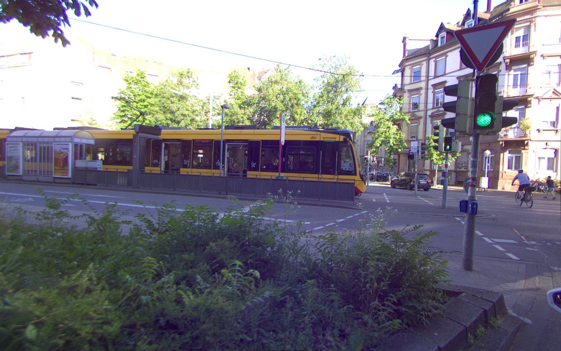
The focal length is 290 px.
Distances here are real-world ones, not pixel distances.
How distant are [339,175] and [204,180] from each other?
6424 millimetres

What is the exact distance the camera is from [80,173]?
15.6 metres

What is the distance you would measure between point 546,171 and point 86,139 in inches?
1434

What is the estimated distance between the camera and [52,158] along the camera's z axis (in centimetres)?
1622

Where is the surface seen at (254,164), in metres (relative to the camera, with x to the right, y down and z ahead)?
(-1.44, -0.64, 14.93)

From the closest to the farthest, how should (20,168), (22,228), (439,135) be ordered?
(22,228)
(439,135)
(20,168)

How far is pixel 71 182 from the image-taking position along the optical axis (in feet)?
50.1

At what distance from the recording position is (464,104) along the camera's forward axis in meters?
4.75

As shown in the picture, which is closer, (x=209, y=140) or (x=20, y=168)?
(x=209, y=140)

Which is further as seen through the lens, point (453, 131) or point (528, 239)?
point (528, 239)

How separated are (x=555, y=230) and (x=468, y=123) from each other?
221 inches

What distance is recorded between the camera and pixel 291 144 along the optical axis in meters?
14.5

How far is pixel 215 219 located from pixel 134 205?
3.42 m

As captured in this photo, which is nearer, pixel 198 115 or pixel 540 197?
pixel 540 197

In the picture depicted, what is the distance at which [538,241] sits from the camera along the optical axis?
6808 millimetres

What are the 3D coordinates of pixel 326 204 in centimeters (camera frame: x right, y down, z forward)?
(173, 99, 1133)

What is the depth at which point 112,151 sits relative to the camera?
20.7 meters

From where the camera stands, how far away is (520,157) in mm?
26514

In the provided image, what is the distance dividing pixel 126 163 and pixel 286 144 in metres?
10.0

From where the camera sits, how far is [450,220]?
28.9ft

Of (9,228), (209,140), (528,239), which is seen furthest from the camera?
(209,140)

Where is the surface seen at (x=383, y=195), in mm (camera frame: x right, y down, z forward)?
(5453, 942, 15575)

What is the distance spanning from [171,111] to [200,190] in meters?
25.3
